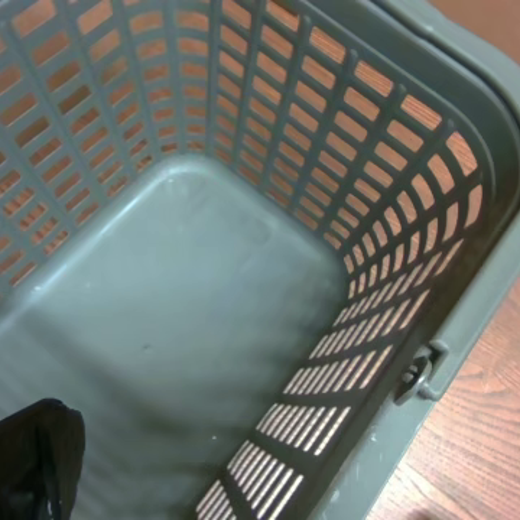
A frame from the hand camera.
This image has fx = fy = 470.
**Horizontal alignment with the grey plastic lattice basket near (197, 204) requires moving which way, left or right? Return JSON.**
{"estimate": "left"}

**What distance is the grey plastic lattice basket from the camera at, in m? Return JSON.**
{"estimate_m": 0.469}

